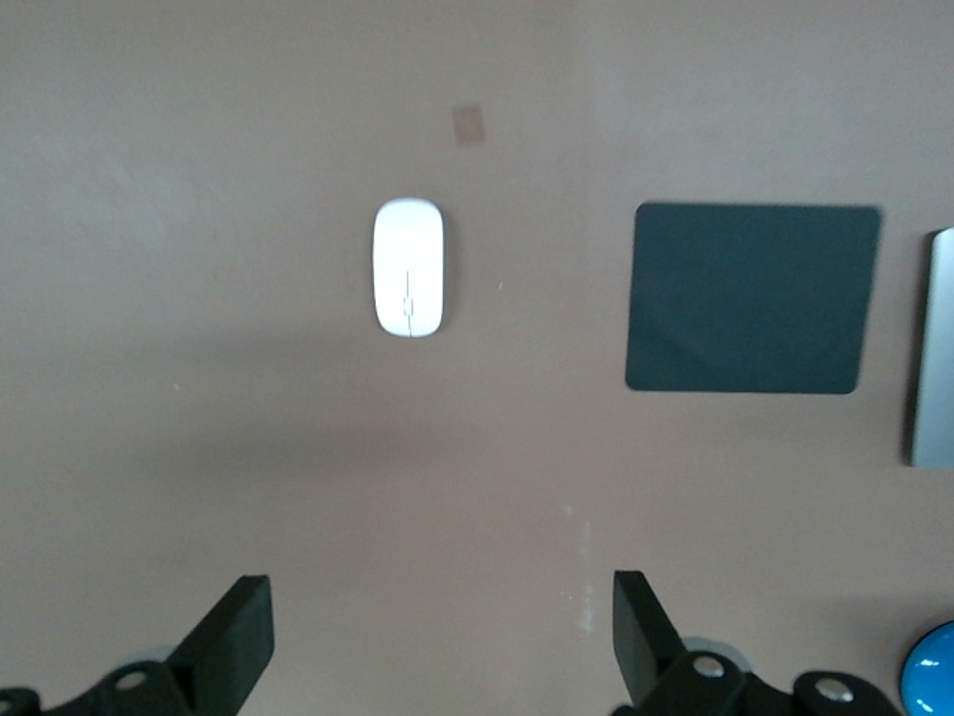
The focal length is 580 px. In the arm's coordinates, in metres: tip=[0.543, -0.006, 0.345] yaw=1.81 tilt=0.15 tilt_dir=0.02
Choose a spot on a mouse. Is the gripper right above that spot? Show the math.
Mouse: at (410, 269)
Where the gripper would land: (482, 344)
Offset right in the image ≈ -0.058 m
Offset up in the image ≈ 0.067 m
Image right, in the arm's axes = (cos(yaw), sin(yaw)) = (cos(1.81), sin(1.81)) = (-0.237, 0.972)
Image up, in the arm's axes = (-sin(yaw), cos(yaw)) = (-0.972, -0.237)
Move = offset right × image right + offset up × image up = -0.058 × (-0.237, 0.972) + 0.067 × (-0.972, -0.237) = (-0.051, -0.072) m
Target = tip + move = (0.543, -0.006) + (-0.051, -0.072) = (0.492, -0.078) m
Distance to move = √((-0.051)² + (-0.072)²) = 0.088 m
Lined up (within 0.02 m)? 0.088 ≥ 0.02, so no
